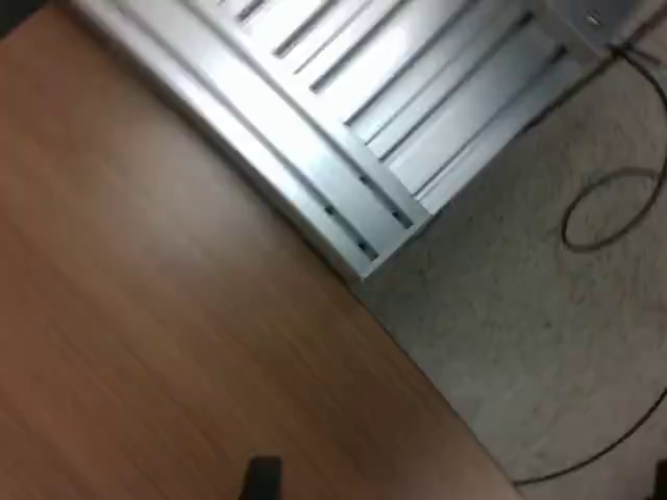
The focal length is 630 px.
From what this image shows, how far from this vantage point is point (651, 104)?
127.5 centimetres

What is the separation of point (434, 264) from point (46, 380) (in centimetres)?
86.5

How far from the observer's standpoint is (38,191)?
1.376 feet

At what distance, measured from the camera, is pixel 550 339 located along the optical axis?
1.214 metres

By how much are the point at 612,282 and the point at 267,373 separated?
3.275 ft

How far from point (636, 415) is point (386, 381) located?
0.976 meters

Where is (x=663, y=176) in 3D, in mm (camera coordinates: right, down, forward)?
(652, -149, 1269)

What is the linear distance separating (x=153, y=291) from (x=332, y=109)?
0.169 m

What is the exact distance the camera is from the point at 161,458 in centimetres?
42.0

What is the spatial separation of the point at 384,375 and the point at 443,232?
783 mm

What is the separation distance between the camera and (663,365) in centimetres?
124.3

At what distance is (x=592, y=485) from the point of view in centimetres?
121.5

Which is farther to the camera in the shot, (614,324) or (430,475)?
(614,324)

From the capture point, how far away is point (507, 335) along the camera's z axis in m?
1.202

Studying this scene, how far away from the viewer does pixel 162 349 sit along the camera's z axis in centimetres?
42.5

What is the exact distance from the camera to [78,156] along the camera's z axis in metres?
0.424

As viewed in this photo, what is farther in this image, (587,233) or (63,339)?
(587,233)

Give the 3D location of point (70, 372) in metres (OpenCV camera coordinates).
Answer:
(-0.169, 0.078, 0.415)

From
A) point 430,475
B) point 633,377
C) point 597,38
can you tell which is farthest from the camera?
point 633,377

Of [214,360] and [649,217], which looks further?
[649,217]

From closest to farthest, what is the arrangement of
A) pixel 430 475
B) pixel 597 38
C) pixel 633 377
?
1. pixel 597 38
2. pixel 430 475
3. pixel 633 377

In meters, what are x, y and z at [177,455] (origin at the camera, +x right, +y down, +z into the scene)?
(-0.102, 0.134, 0.422)

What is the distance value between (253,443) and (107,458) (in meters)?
0.093
